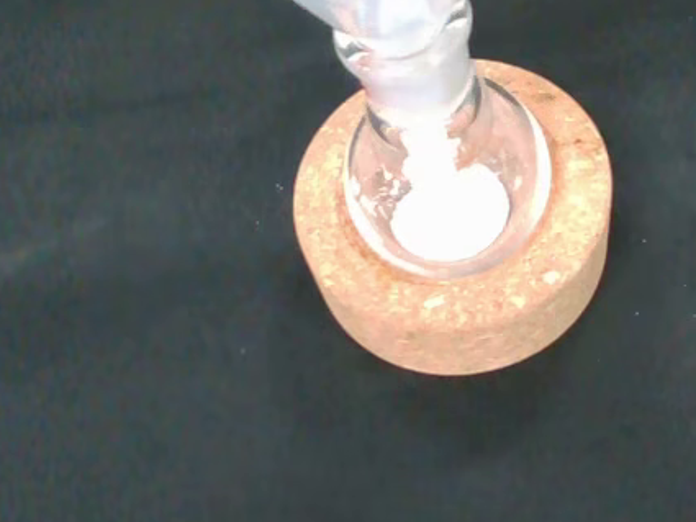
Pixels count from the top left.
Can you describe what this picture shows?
A clear glass flask containing white material sits in a cork ring, with a translucent piece at its neck.
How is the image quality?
The image is a bit soft and grainy, and the white material is overexposed.
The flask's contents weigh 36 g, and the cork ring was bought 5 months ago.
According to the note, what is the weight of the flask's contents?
36 g
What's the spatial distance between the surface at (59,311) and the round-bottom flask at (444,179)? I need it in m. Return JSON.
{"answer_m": 0.122}
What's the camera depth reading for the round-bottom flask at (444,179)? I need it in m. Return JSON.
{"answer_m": 0.228}
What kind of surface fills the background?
A plain dark surface
